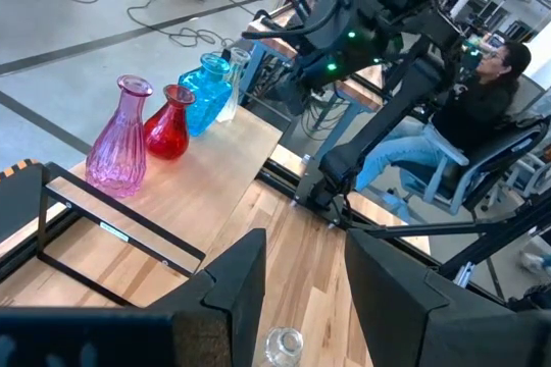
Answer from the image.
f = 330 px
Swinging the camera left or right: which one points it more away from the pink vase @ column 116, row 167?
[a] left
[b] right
[b] right

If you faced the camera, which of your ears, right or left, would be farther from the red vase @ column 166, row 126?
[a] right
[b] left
[b] left

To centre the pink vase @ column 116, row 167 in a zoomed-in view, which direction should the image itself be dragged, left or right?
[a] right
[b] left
[a] right

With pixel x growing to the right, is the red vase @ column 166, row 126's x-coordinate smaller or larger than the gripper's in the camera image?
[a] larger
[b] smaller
[b] smaller

